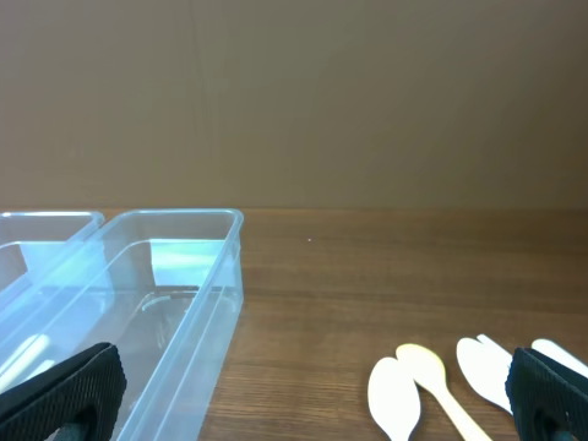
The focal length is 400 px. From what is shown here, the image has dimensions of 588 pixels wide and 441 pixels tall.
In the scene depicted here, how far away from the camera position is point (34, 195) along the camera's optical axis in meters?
0.703

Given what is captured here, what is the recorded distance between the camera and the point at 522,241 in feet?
1.615

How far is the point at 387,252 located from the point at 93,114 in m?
0.481

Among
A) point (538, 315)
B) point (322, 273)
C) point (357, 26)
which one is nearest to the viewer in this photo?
point (538, 315)

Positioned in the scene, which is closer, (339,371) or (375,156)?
(339,371)

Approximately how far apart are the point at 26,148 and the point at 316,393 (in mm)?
625

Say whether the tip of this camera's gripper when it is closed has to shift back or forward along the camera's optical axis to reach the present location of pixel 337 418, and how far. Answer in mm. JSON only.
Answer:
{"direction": "forward", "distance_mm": 192}

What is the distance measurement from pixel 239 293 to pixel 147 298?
0.342 feet

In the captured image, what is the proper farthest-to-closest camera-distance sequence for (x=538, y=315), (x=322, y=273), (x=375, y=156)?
(x=375, y=156) → (x=322, y=273) → (x=538, y=315)

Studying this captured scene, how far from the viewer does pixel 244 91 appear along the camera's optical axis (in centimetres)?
56.4

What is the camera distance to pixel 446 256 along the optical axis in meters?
0.474

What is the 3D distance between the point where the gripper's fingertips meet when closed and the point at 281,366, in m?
0.256

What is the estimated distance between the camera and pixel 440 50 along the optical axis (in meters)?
0.501

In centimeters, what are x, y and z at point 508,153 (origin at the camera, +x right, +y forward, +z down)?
(30.6, 54.7, -9.5)

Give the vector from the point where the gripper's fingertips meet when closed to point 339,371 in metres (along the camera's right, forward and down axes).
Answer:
(0.033, 0.231, 0.090)

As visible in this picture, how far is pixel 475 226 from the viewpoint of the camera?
54.1 cm

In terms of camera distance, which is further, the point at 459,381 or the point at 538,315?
the point at 538,315

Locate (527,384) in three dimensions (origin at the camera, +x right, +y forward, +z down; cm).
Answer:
(5.1, 8.4, 3.6)

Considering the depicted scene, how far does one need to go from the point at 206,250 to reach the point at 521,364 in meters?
0.359

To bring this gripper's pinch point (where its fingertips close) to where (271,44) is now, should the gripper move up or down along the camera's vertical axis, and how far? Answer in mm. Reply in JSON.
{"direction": "up", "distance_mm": 268}

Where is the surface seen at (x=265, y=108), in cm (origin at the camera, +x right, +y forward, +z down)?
(-4.0, 57.1, -16.0)

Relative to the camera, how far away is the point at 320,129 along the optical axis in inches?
22.54

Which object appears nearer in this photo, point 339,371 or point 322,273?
point 339,371

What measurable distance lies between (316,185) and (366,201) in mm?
82

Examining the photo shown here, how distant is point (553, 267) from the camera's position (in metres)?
0.438

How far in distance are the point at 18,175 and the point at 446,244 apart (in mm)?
693

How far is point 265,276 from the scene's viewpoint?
1.514 feet
